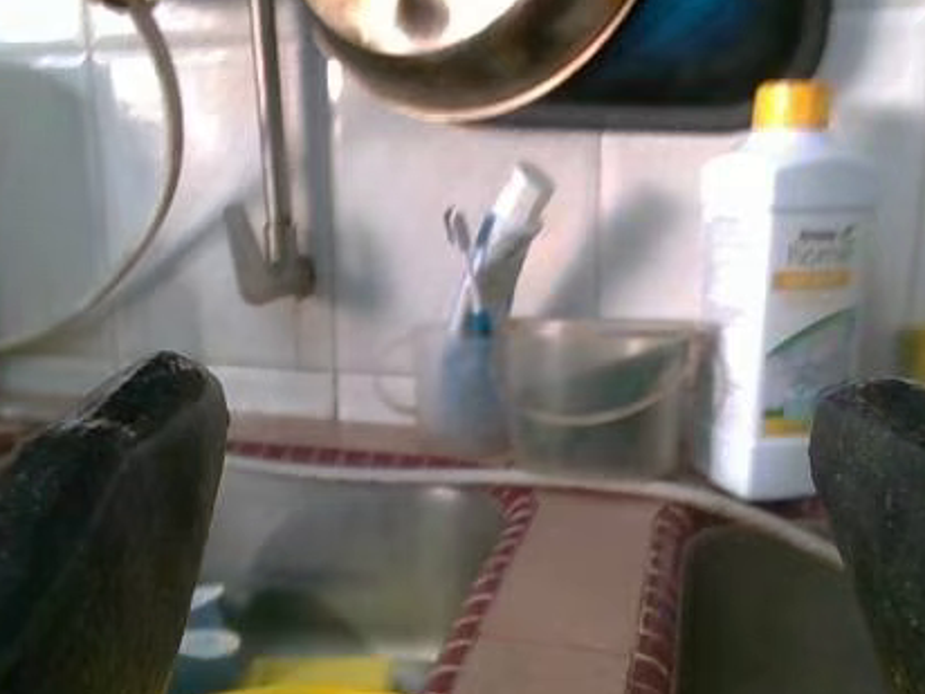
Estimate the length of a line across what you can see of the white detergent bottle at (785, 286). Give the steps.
Physical size ≈ 22.2 cm
Edges: (780, 498), (790, 82)
Apparent size = sqrt((790 - 780)^2 + (498 - 82)^2) = 416 px
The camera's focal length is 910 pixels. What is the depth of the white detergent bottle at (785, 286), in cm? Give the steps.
Depth = focal length * physical size / apparent size = 910 * 22.2 / 416 = 48.6 cm
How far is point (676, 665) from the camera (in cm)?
36.3
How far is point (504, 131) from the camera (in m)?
0.592
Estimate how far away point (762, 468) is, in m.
0.491
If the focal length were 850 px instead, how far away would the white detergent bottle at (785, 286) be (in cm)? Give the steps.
Depth = focal length * physical size / apparent size = 850 * 22.2 / 416 = 45.4 cm
